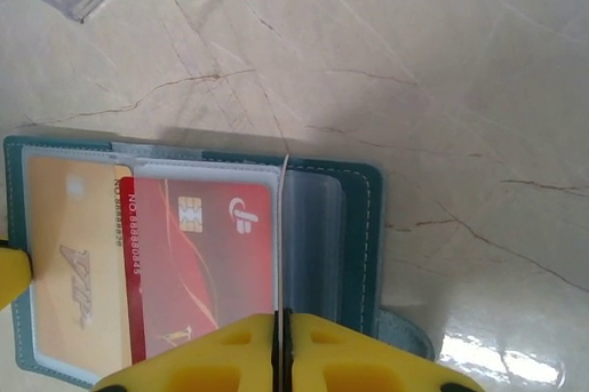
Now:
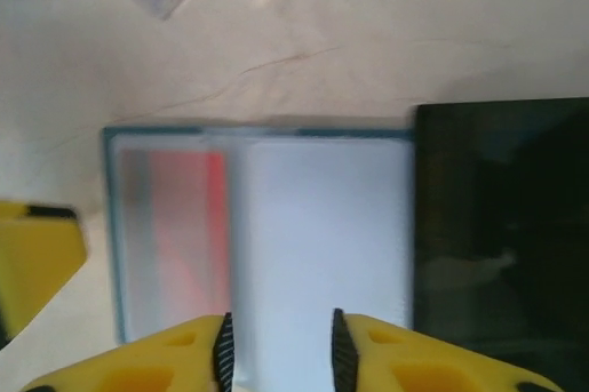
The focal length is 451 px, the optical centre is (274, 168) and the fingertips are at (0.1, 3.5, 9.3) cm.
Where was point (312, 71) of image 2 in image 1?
[227, 91]
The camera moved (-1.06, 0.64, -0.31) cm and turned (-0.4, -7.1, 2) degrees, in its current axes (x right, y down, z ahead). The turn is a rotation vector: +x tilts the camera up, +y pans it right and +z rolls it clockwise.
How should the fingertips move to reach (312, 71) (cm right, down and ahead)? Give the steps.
In image 1: (227, 91)
Lens distortion: small
Without the rotation = (227, 91) rotated by (0.4, 7.1, -2) degrees = (280, 89)
Shift in x = 280 - 312 = -32 px
Pixels from centre = 280 - 274 = 6 px
Depth = (focal length * move right - pixels from centre * move ahead) / shift = (451 * (-1.06) - 6 * (-0.31)) / (-32) = (-478.06 - (-1.86)) / (-32) = -476.2 / (-32) = 14.9 cm
Right of the camera = (x - centre x) * depth / focal length = (312 - 274) * 14.9 / 451 = 1.3 cm
Down from the camera = (y - centre y) * depth / focal length = (71 - 168) * 14.9 / 451 = -3.2 cm
Offset = (right, down, depth) - fingertips = (1.3, -3.2, 14.9) - (0.1, 3.5, 9.3) = (1.2, -6.7, 5.6) cm
If I closed now, would that point be between the fingertips? no
